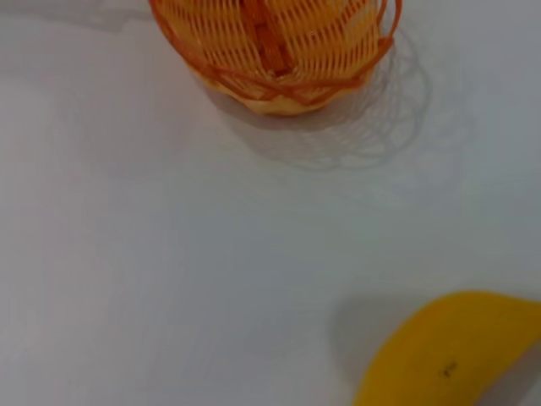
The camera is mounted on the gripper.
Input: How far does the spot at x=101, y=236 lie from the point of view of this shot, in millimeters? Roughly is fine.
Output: 243 millimetres
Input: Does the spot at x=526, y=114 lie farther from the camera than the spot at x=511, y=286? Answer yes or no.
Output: yes
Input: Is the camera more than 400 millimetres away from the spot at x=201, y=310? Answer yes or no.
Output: no
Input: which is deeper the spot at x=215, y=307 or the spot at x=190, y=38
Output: the spot at x=190, y=38
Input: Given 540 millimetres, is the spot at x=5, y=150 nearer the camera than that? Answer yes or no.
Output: yes
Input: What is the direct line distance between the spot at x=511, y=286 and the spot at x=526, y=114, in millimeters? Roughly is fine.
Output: 101 millimetres
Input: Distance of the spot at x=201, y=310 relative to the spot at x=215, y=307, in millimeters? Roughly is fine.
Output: 6 millimetres
